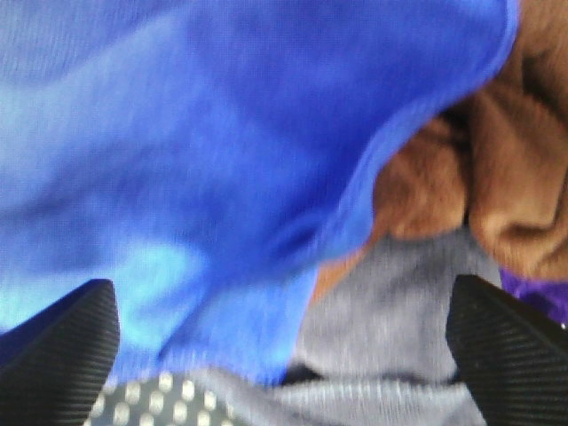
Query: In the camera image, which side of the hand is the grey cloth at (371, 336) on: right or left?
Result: Right.
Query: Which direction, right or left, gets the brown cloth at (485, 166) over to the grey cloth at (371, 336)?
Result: Left.
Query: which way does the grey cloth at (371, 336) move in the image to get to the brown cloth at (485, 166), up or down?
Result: Up.
